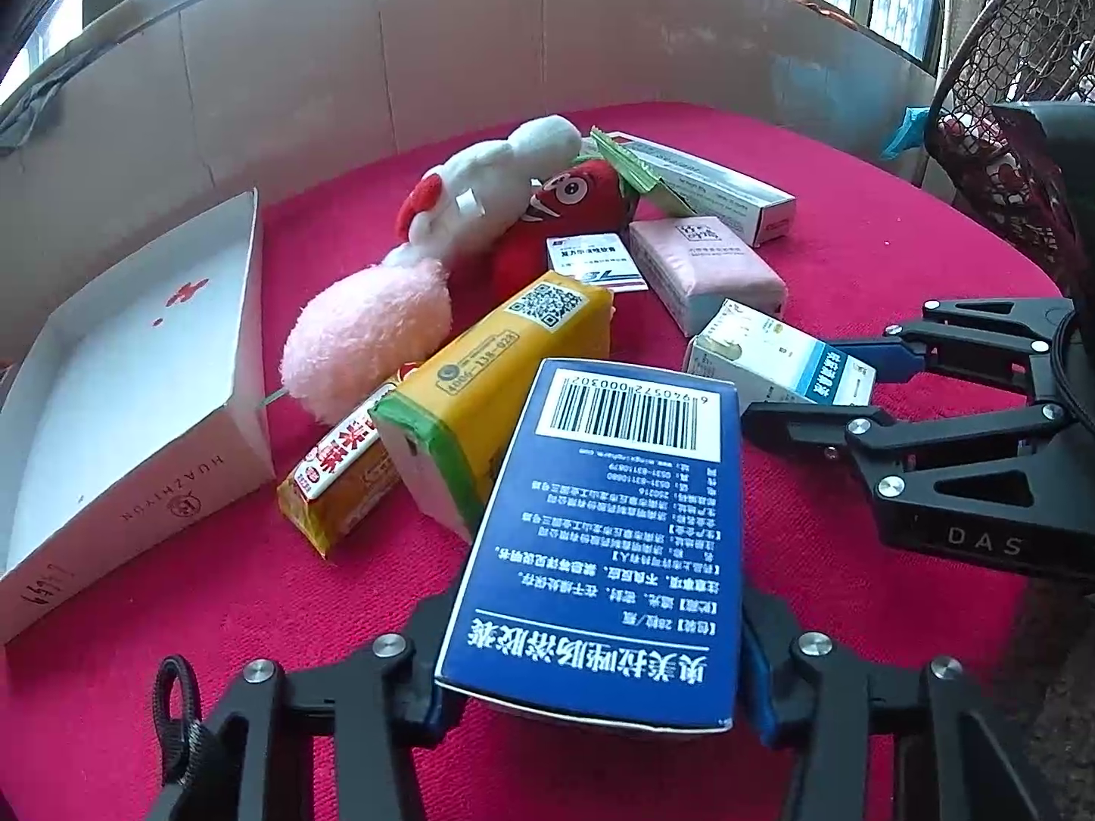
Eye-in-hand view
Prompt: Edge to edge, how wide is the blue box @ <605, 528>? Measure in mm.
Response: 51mm

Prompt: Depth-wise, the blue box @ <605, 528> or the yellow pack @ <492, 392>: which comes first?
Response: the blue box

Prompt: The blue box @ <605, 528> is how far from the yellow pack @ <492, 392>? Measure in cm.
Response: 5.0cm

